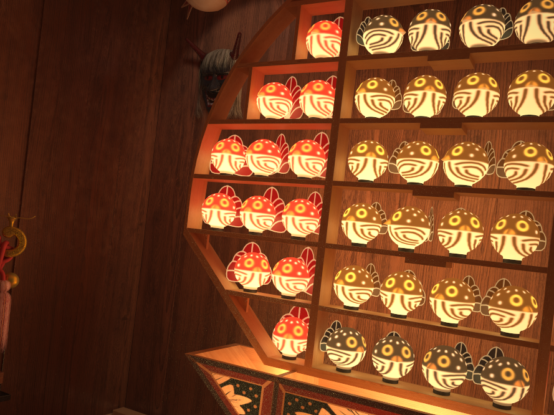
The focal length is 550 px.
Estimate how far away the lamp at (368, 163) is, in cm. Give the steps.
Opposite edges: (368, 140), (368, 181)
True size ≈ 14.5 cm
Size in the image = 181 − 140 = 41 px
Depth = focal length × true size ÷ size in the image = 550 × 14.5 ÷ 41 = 194.5 cm
